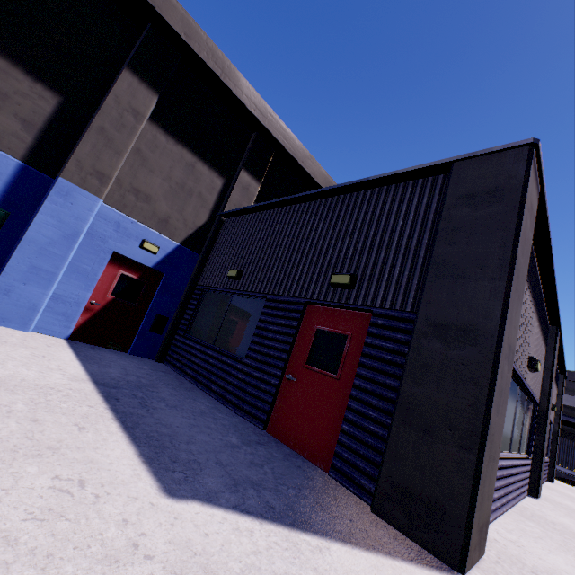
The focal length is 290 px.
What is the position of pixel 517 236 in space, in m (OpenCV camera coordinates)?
(2.81, -0.62, 3.52)

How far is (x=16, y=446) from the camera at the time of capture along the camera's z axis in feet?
7.64

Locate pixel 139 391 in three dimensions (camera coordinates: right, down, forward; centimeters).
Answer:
(-258, 181, 501)

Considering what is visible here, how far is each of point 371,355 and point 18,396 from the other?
444cm

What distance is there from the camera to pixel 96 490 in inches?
84.8

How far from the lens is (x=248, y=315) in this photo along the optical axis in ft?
22.9

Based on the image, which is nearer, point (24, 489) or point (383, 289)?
point (24, 489)

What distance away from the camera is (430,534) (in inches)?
116

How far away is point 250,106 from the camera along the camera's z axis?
9523 millimetres

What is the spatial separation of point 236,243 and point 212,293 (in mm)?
1639

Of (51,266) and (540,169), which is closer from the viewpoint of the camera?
(540,169)

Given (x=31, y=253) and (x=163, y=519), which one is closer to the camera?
(x=163, y=519)

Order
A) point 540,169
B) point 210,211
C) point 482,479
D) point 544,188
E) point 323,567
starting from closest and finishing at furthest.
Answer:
point 323,567
point 482,479
point 540,169
point 544,188
point 210,211

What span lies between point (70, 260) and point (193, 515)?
23.4 feet

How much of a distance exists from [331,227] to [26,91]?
7.64m

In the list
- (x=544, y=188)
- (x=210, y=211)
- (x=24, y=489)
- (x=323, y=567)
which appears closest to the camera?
(x=24, y=489)

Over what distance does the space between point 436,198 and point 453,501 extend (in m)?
4.11

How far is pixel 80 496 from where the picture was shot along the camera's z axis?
2031 mm

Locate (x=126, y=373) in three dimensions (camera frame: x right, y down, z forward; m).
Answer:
(-3.32, 1.77, 5.93)

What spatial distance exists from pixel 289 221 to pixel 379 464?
5.35m

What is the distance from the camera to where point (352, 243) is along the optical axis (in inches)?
216

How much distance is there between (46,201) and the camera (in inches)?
258

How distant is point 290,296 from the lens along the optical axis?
606 centimetres
